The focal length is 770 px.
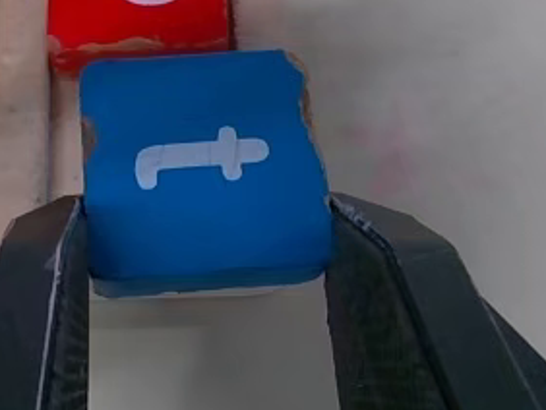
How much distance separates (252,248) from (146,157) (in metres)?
0.018

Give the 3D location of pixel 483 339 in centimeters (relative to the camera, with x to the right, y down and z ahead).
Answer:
(1.8, 1.1, 7.0)

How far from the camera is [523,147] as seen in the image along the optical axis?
142mm

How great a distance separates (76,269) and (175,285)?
18mm

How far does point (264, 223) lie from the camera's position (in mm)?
96

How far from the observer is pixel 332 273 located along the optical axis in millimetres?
96

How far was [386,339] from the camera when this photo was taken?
0.077m

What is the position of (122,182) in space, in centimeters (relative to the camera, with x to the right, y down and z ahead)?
(-1.9, -0.3, 9.6)

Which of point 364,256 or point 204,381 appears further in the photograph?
point 204,381

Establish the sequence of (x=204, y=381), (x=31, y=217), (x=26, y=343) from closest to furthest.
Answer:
(x=26, y=343) → (x=31, y=217) → (x=204, y=381)

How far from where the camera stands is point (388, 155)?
0.449 feet

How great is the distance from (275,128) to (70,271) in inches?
1.50

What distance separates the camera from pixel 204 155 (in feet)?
0.325

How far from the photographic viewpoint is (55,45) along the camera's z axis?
126mm

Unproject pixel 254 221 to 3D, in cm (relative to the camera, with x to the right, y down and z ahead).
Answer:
(-0.2, 0.2, 9.6)

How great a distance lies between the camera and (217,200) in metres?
0.097

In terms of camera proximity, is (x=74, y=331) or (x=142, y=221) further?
(x=142, y=221)

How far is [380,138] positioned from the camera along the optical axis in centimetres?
13.8

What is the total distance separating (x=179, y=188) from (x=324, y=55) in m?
0.057

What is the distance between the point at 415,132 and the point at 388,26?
0.022 metres

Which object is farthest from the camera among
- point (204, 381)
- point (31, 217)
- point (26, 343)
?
point (204, 381)

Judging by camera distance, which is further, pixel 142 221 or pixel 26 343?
pixel 142 221
